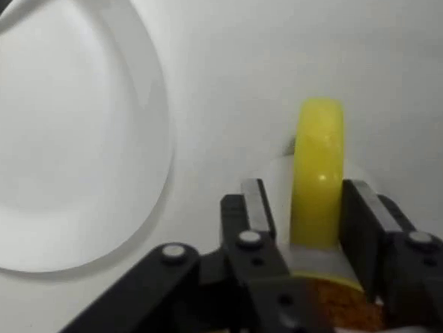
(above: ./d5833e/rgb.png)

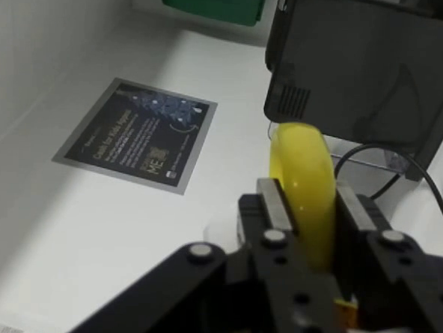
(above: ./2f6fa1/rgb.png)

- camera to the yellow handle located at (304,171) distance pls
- Roughly 15.8 centimeters
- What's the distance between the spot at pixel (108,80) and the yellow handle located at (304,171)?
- Roughly 97.0 centimeters
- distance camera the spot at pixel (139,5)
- Roughly 137.1 centimeters
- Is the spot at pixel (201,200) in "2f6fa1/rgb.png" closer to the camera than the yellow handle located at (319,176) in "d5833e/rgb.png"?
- No
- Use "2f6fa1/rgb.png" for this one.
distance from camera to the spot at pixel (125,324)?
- Roughly 9.6 centimeters
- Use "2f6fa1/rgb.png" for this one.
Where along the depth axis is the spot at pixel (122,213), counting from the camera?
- Roughly 77.7 centimeters
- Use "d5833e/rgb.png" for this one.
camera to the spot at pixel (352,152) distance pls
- Roughly 23.7 centimeters
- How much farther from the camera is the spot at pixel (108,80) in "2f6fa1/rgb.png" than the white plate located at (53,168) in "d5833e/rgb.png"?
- 80.7 centimeters
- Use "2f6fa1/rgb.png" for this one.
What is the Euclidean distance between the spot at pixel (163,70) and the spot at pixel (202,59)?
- Roughly 12.1 centimeters
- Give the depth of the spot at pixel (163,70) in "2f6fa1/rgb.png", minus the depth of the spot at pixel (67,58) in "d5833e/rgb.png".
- 91.3 centimeters
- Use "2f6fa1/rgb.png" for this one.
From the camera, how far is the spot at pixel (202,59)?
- Roughly 123.0 centimeters
